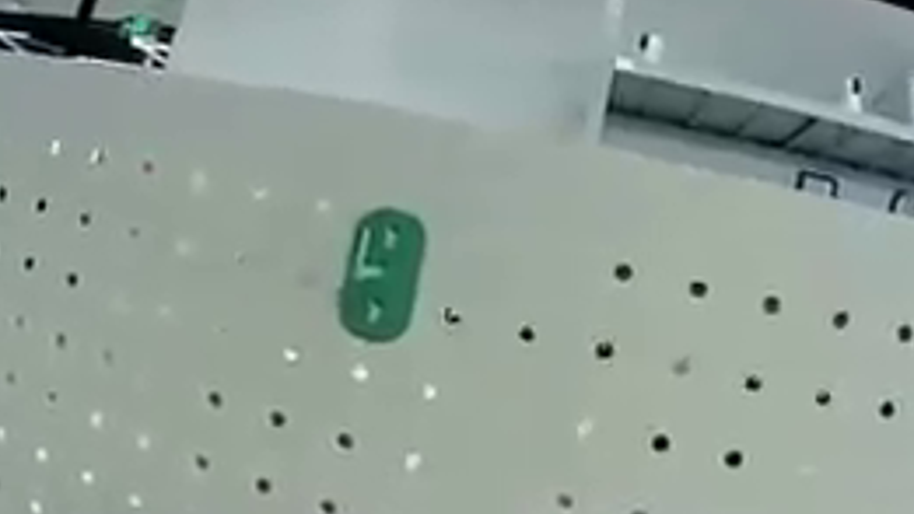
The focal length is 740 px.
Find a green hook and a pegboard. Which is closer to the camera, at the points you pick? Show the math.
Green hook: pixel (383, 274), depth ≈ 25.0 cm
Pegboard: pixel (691, 477), depth ≈ 21.6 cm
Compare the depths: 21.6 < 25.0
Answer: pegboard
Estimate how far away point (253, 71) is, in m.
2.836
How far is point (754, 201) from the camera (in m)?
0.221
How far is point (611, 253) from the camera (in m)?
0.232
